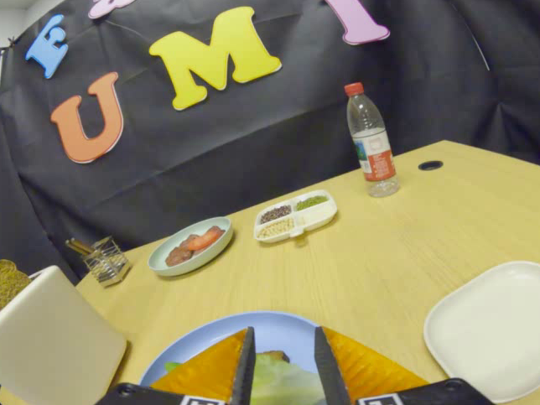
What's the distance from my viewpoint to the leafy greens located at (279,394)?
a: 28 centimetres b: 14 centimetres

b

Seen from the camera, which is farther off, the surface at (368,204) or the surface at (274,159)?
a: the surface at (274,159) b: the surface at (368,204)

a

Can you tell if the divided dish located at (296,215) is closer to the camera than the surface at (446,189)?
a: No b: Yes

a

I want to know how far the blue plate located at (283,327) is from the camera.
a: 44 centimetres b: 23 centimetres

b

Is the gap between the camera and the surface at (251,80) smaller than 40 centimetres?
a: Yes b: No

b

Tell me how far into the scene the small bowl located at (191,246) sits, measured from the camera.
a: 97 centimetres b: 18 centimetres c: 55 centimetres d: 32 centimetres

c

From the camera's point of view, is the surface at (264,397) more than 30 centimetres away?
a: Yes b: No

b

